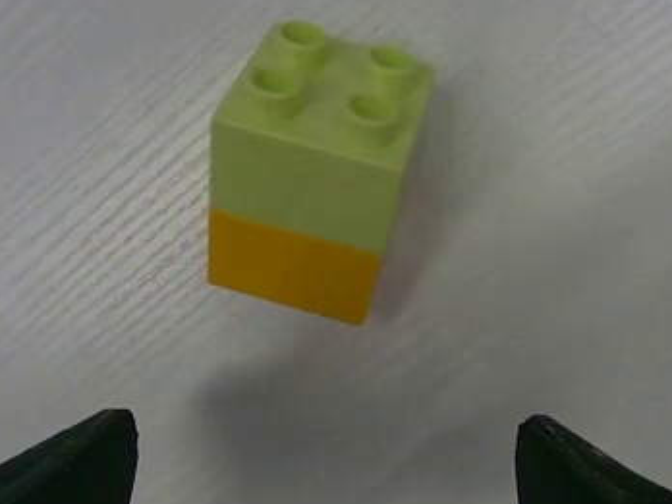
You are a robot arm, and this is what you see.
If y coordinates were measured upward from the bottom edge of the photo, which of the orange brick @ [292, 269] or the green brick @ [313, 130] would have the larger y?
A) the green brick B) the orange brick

A) the green brick

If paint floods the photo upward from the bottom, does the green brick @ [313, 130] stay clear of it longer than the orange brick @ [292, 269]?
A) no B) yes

B) yes

